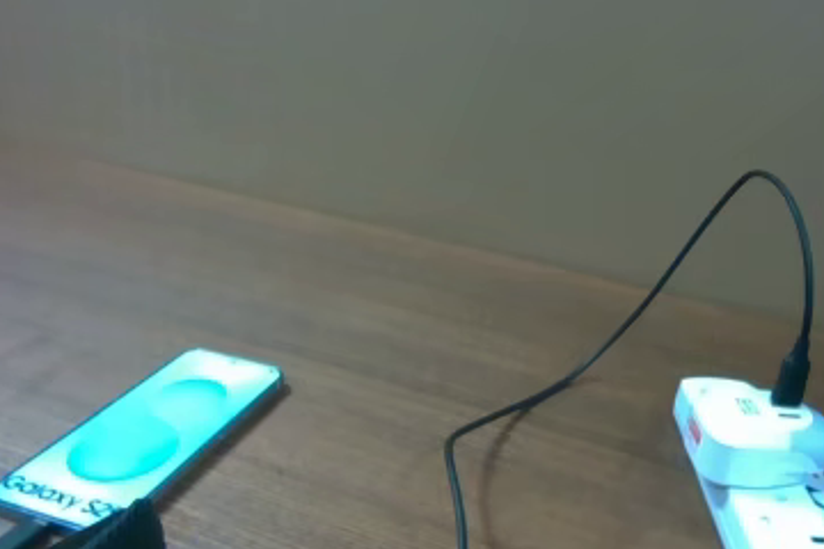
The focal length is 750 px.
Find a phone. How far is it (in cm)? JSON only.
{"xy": [108, 465], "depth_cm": 35.4}
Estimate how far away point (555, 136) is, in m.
0.614
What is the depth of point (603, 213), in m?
0.627
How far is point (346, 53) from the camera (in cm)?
63.8
